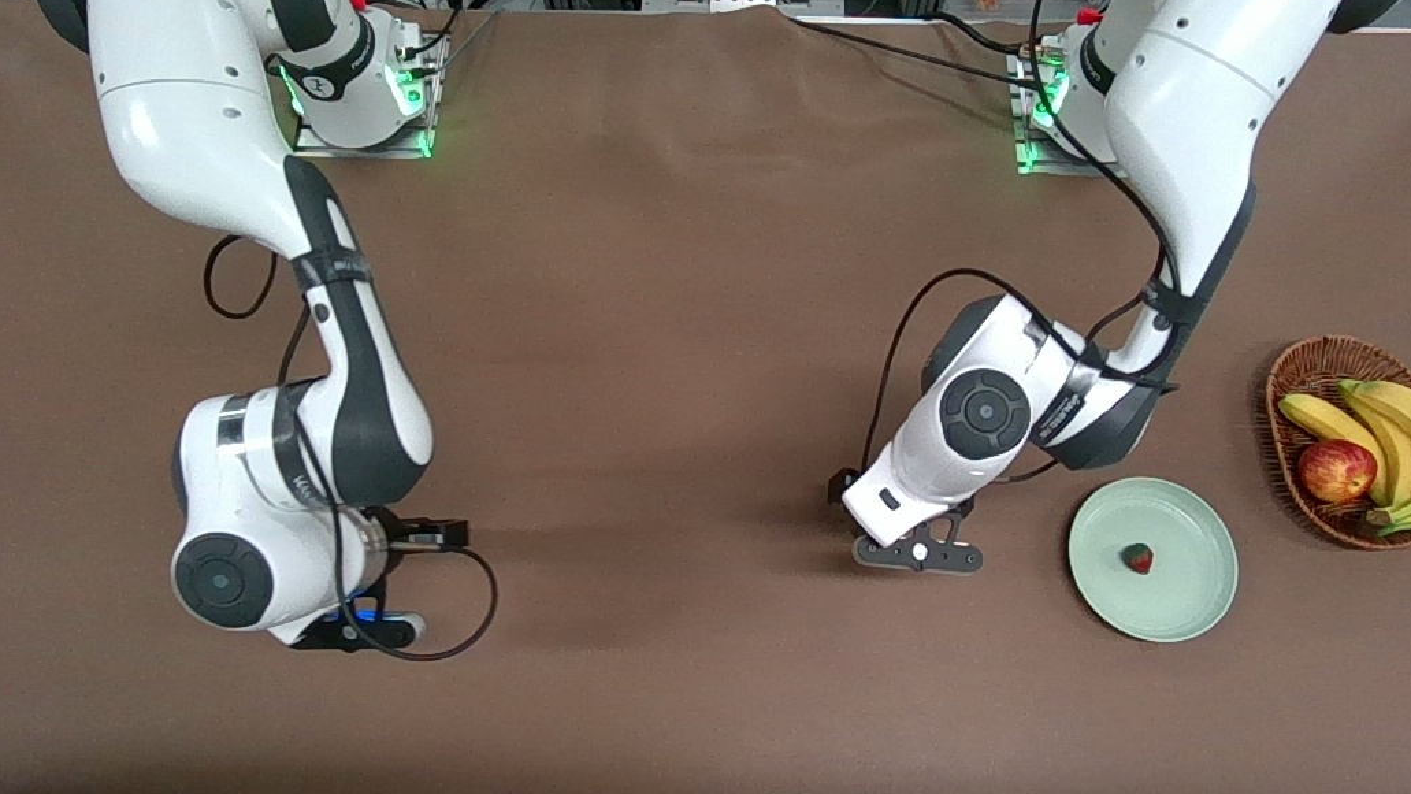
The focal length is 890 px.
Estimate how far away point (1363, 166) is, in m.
1.26
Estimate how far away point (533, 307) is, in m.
1.18
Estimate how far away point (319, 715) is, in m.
1.01
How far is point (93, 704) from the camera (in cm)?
101.6
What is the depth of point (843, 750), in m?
1.00
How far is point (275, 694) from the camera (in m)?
1.02
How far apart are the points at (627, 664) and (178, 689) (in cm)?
51.4
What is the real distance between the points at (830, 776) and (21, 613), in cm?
96.2
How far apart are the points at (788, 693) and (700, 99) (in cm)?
82.8
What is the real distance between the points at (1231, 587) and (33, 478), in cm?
145.7
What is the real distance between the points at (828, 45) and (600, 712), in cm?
96.9
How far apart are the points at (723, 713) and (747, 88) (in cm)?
86.6
